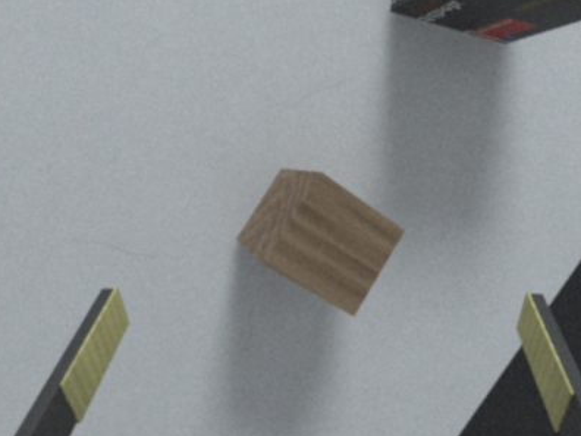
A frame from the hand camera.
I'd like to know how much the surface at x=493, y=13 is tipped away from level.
approximately 90°
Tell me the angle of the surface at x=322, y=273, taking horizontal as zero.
approximately 0°
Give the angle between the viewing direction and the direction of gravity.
approximately 18°
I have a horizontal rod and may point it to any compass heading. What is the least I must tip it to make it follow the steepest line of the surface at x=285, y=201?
approximately 90°
